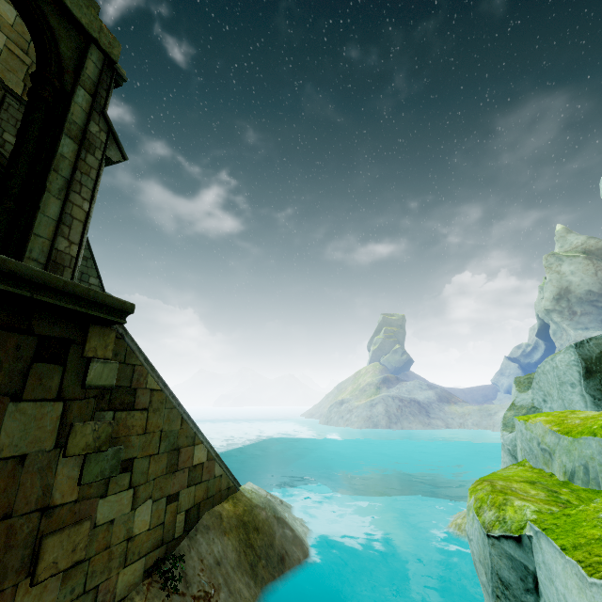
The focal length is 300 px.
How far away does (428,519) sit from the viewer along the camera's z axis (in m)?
10.4

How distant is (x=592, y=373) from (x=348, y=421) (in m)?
41.2

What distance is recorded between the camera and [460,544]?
816 cm

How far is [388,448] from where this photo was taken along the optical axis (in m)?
35.3

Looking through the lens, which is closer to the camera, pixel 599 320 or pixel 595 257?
pixel 599 320

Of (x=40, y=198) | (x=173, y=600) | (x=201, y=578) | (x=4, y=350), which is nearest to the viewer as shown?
(x=4, y=350)

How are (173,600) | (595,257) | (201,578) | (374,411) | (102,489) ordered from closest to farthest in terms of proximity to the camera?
(102,489)
(173,600)
(201,578)
(374,411)
(595,257)

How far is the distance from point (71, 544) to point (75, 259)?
17.2ft

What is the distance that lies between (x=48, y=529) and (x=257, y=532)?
4505mm

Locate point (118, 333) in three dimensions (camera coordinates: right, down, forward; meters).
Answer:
(-2.95, 0.53, 4.88)

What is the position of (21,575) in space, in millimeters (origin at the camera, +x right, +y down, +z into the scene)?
(-3121, 3058, 3357)

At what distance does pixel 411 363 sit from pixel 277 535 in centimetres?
6965

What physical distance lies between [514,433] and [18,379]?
9074 millimetres

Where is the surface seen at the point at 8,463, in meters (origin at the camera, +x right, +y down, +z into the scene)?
(-3.25, 1.81, 3.35)

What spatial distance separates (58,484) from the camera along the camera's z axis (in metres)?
3.81

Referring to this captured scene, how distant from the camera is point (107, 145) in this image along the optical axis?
7.62 meters

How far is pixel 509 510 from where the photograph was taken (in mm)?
3312

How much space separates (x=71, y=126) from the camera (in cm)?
673

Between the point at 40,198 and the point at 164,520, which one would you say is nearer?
the point at 164,520

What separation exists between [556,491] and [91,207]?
9.95 metres

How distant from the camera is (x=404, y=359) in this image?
69.2m

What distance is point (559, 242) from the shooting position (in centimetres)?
5209

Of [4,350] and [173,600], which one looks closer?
[4,350]
